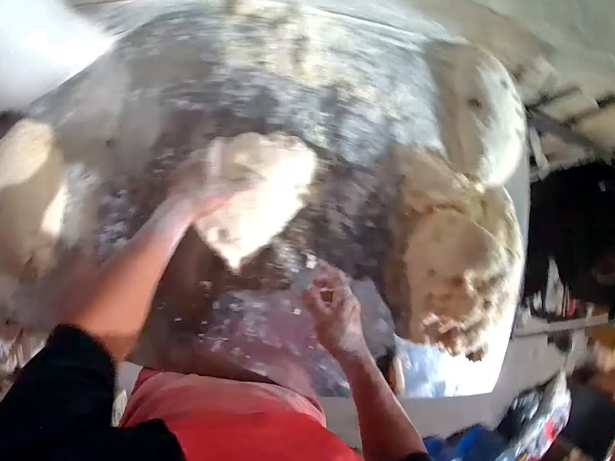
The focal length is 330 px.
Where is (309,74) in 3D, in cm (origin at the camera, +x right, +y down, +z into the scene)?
(1.6, -30.0, 59.0)

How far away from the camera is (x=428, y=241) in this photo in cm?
54.2

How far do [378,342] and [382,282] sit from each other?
0.11 m

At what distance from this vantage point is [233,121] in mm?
575

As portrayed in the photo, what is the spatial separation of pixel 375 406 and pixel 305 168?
1.209 ft

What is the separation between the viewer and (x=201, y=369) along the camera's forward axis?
0.54 meters

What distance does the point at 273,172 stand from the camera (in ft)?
1.57

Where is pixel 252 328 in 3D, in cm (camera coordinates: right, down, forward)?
(-9.3, 17.7, 57.1)

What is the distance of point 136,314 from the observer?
1.078ft

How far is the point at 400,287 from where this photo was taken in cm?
61.2

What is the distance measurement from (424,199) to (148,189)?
504 mm

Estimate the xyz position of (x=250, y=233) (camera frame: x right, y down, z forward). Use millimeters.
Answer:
(-87, 5, 493)

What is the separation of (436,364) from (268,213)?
18.99 inches

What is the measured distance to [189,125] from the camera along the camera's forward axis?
23.02 inches

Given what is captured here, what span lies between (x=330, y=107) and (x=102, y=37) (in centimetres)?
50.9

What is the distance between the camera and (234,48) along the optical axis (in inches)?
22.20

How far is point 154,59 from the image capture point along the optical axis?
543 mm
